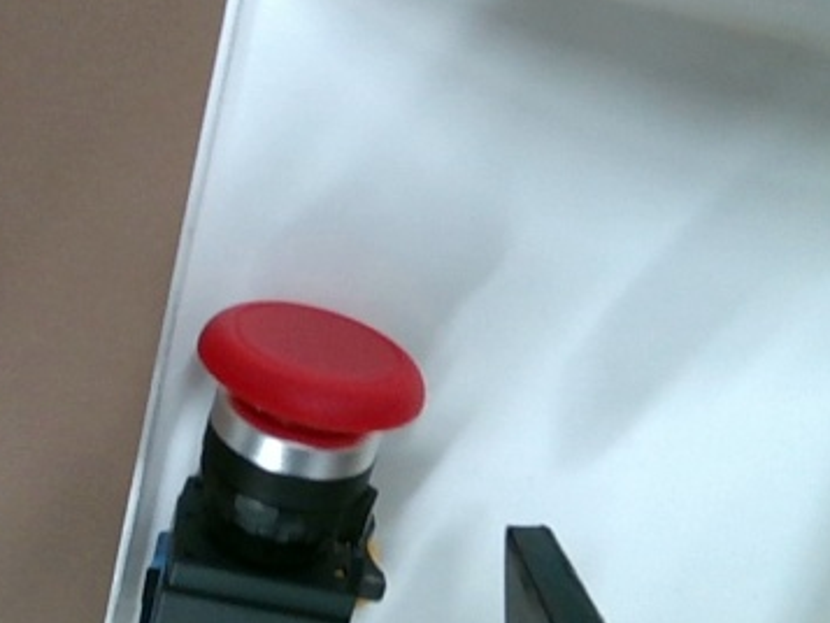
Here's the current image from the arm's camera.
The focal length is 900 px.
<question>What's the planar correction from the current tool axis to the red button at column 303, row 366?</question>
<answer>Go 0.4 in to the right and 1.0 in up.</answer>
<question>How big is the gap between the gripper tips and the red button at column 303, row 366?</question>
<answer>The red button at column 303, row 366 is 1.5 in away.</answer>
